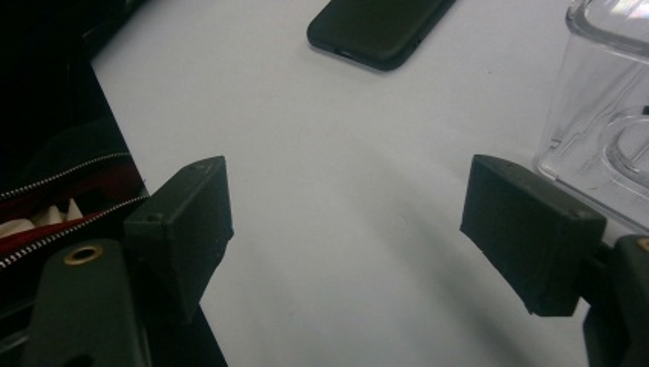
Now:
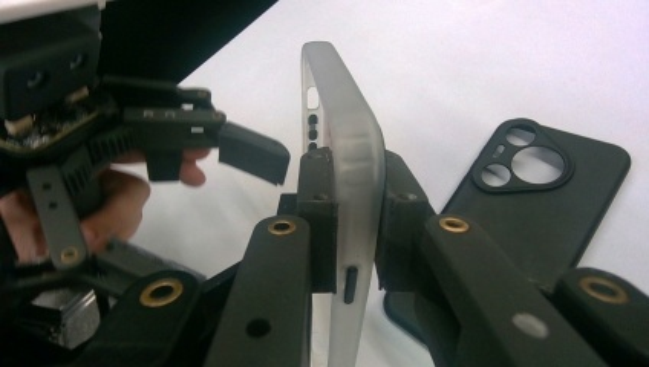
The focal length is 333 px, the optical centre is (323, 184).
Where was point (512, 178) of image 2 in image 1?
out of view
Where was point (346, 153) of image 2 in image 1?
out of view
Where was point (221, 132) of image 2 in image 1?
moved
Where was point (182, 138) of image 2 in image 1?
out of view
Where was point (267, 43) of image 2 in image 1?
out of view
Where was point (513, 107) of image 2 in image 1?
out of view
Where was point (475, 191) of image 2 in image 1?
out of view
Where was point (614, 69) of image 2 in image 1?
out of view
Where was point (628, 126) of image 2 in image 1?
out of view
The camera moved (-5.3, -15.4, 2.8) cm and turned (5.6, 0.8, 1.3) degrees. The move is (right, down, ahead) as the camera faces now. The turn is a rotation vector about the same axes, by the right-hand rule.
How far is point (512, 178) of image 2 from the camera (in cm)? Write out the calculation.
Same point in image 1: out of view, so can't triangulate
Depth by eye ≈ 21.0 cm
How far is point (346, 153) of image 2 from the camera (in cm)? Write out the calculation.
Same point in image 1: out of view, so can't triangulate
Depth by eye ≈ 8.8 cm
